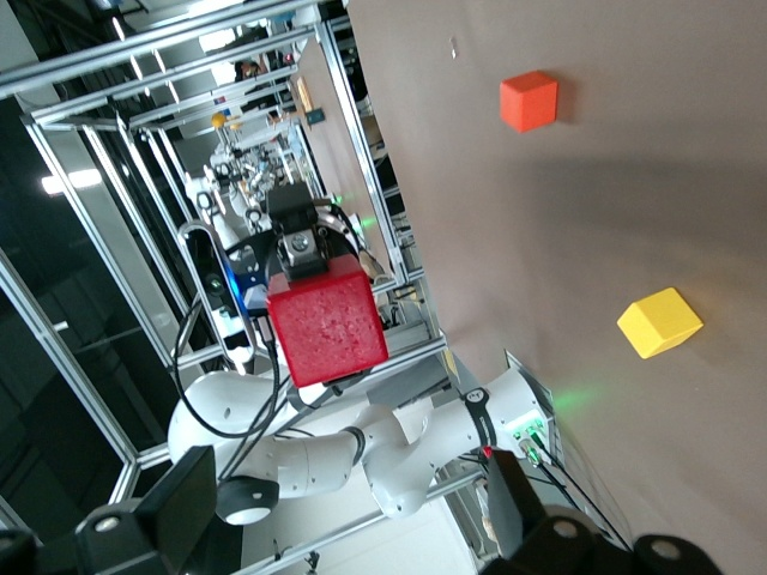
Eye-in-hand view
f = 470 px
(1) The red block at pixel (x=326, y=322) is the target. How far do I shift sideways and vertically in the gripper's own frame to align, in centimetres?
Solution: Aligning the claw with the red block at pixel (x=326, y=322) in the tool frame takes 1.6 centimetres to the left and 3.8 centimetres up.
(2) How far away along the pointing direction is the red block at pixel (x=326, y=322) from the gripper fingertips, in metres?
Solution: Around 0.054 metres to go.
